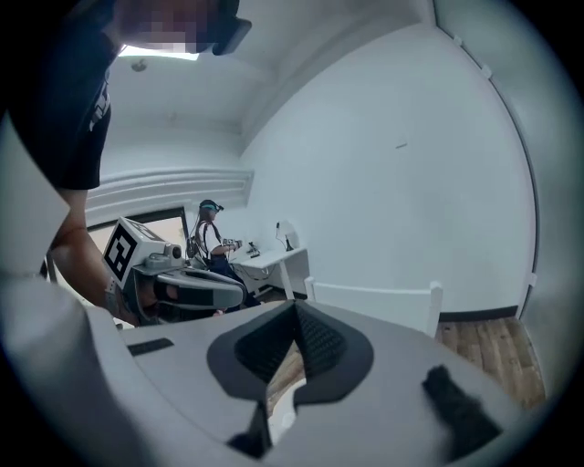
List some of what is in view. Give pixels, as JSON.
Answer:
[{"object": "rail", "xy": [374, 301]}]

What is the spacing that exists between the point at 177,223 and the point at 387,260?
3.045 meters

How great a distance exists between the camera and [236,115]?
210.9 centimetres

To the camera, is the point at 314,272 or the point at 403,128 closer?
the point at 403,128

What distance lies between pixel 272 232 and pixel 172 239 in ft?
5.888

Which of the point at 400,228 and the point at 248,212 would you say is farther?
the point at 248,212

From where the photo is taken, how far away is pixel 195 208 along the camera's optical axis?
2.024 meters

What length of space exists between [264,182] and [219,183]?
2.980ft

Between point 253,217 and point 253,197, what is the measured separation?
0.377m

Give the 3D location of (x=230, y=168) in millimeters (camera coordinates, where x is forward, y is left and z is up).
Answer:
(1922, 989, 1018)

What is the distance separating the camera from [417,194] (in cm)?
78.3

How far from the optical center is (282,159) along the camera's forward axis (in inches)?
65.62

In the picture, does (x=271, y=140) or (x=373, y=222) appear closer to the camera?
(x=373, y=222)

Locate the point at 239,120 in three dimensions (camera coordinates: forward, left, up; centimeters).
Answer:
(226.8, 112.1, 233.0)

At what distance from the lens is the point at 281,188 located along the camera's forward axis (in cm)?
179.9

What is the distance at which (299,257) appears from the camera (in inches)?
72.34

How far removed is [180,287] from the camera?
0.364ft

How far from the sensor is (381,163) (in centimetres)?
91.5
